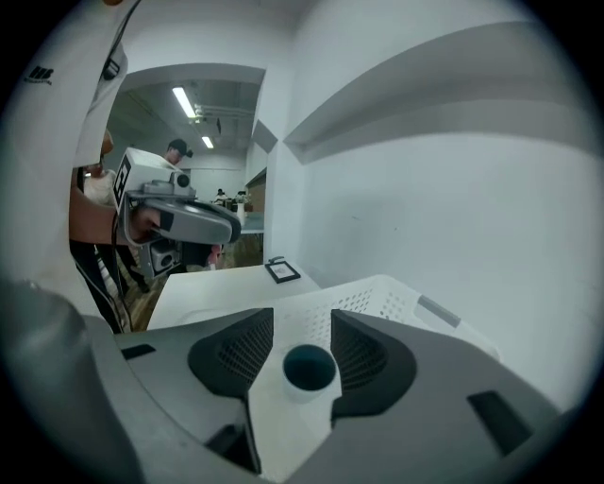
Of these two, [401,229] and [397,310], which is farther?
[401,229]

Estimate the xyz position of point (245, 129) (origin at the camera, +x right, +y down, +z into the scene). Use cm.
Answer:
(-164.0, -316.8, 339.7)

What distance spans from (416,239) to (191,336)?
0.465m

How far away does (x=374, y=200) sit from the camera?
1.489ft

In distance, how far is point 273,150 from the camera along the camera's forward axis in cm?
98.1

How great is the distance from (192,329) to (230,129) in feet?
16.841

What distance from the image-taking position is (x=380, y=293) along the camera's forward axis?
0.870 feet

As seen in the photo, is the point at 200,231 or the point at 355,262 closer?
the point at 200,231

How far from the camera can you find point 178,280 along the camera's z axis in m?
0.459

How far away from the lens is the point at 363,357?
6.7 cm

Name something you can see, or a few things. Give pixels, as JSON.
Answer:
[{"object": "cup", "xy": [308, 371]}]

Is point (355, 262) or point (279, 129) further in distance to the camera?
point (279, 129)

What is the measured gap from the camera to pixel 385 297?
0.853 ft

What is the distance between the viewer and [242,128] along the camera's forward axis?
3.325 metres

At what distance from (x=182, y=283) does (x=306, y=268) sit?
74.3 cm

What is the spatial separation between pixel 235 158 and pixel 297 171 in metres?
5.110

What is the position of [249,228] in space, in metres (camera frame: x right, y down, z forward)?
(-0.548, -0.105, 1.429)

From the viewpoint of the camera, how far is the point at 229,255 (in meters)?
2.392
